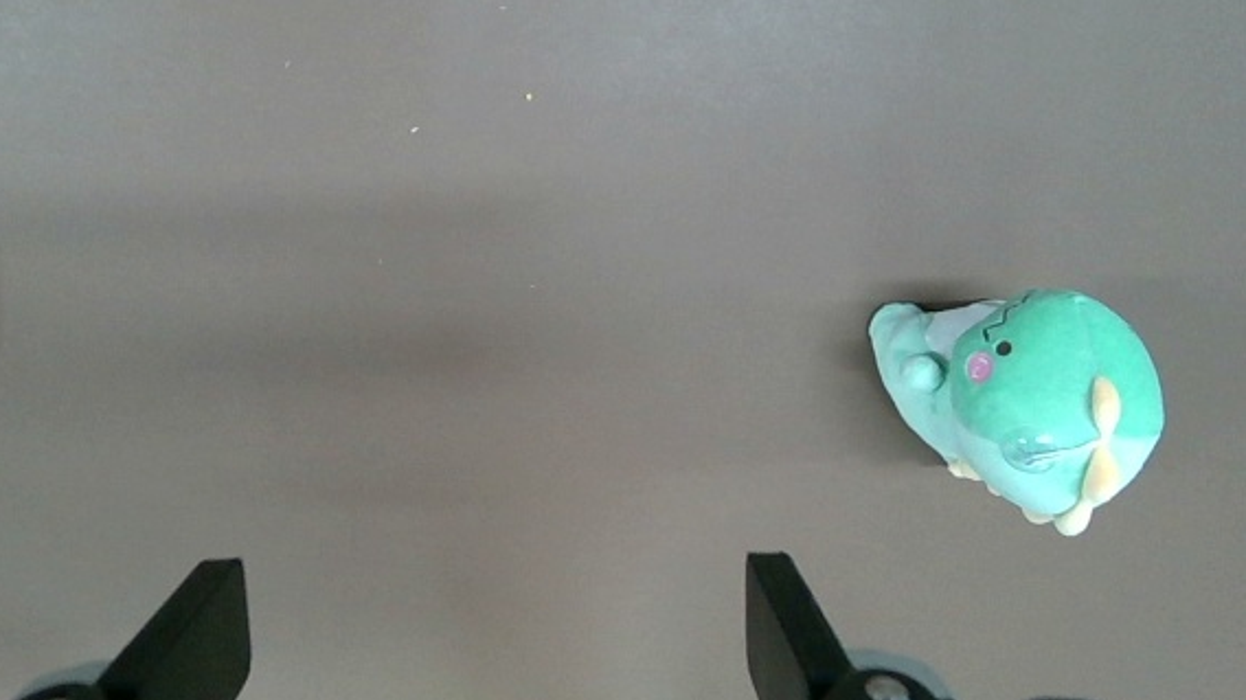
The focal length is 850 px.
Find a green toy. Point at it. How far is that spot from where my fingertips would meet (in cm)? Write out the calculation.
Where the fingertips would meet: pixel (498, 571), depth ~ 16.4 cm
Green toy: pixel (1034, 391), depth ~ 44.2 cm
Ahead = object depth - fingertip depth = 44.2 - 16.4 = 27.8 cm
Right of the fingertips ~ 26.3 cm
Down from the fingertips ~ 0.8 cm
Total distance = sqrt(ahead**2 + right**2 + down**2) = sqrt(27.8**2 + 26.3**2 + 0.8**2) = 38.3 cm
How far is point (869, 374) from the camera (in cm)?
61.4
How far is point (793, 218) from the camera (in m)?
0.594
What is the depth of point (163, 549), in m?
0.666
